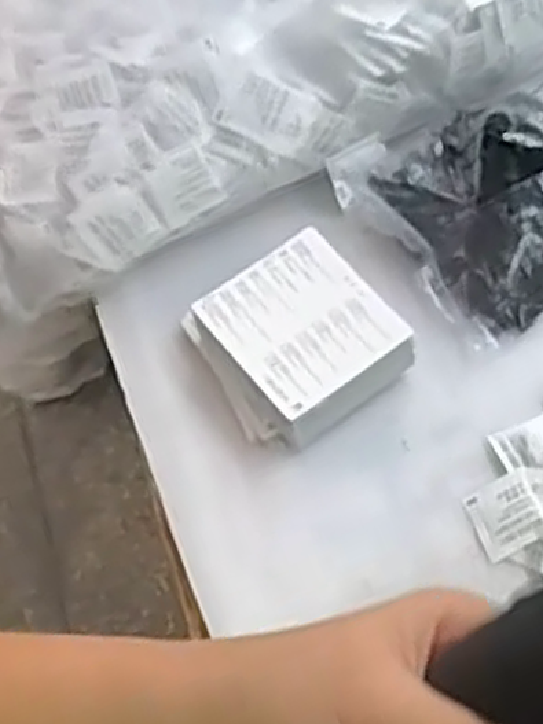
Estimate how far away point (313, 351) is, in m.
0.619
